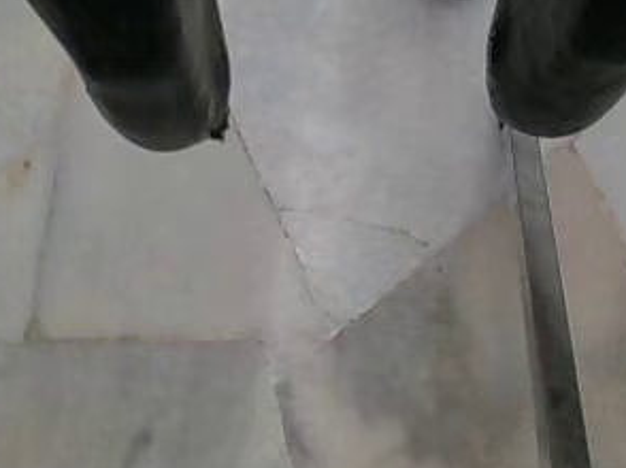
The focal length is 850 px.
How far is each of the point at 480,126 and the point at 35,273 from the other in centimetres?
34.8

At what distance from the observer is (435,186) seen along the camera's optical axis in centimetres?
62.1

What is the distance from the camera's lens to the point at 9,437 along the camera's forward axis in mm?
656

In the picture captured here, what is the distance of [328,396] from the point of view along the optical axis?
640 mm

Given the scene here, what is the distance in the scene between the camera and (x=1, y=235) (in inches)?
25.26

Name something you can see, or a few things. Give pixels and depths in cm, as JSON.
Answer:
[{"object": "stand", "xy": [554, 379], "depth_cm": 40.3}]

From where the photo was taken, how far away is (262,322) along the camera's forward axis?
0.64 m

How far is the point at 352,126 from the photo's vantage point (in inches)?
24.37

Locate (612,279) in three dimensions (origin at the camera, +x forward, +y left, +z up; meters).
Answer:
(0.619, -0.217, -0.032)

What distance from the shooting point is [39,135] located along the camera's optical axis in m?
0.63

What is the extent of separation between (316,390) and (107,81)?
22.72 inches

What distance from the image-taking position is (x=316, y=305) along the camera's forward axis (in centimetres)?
63.4

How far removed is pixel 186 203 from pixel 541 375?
0.32 meters

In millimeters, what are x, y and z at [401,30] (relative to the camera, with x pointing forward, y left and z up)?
(609, -64, 148)

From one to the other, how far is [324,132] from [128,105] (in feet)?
1.78
